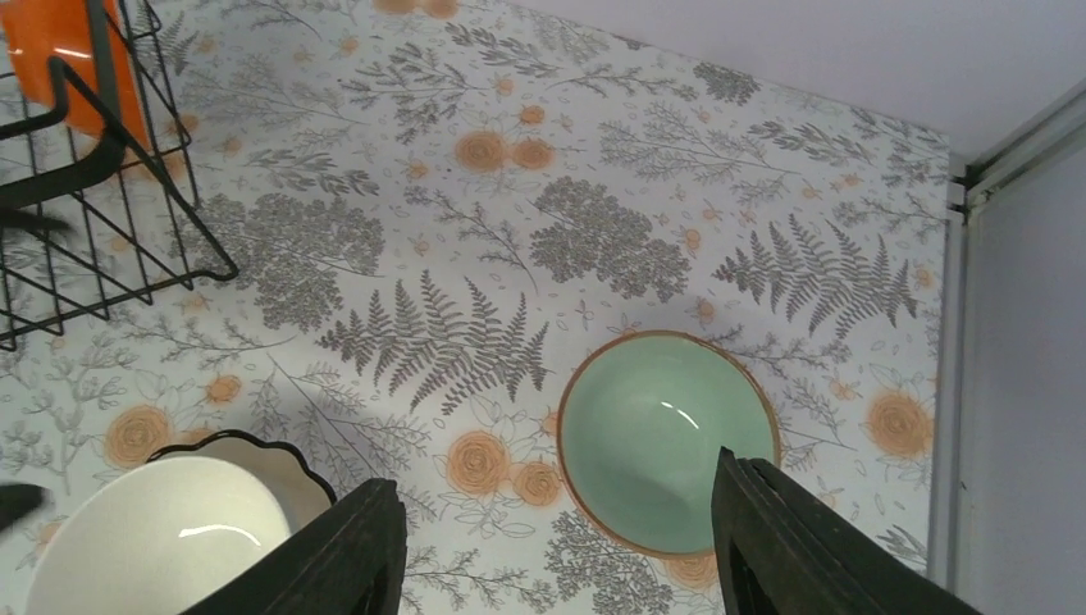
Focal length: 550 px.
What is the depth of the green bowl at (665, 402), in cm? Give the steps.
Actual size: about 11.8 cm
Edges: (596, 523), (726, 354)
Apparent size = sqrt((726 - 596)^2 + (523 - 354)^2) = 213 px
Distance = focal length * actual size / apparent size = 550 * 11.8 / 213 = 30.5 cm
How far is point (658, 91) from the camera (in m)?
0.469
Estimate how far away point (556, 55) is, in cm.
47.6
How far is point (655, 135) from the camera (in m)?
0.453
